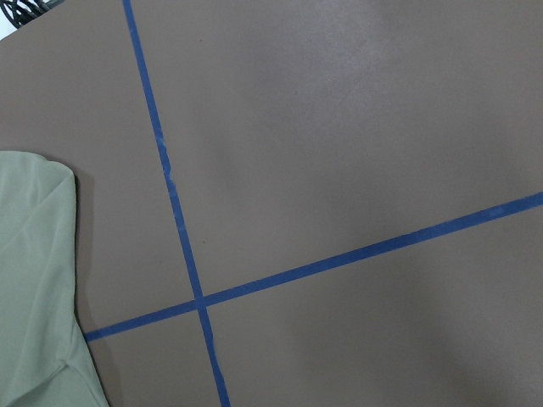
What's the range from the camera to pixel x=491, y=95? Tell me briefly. That's 0.331 meters.
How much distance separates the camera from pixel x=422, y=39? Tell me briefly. 0.351 meters from the camera.
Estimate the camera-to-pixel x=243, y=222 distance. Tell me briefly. It's roughly 0.387 meters from the lens.
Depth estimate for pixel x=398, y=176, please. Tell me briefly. About 0.347 meters.
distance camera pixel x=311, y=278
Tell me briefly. Roughly 0.361 meters.
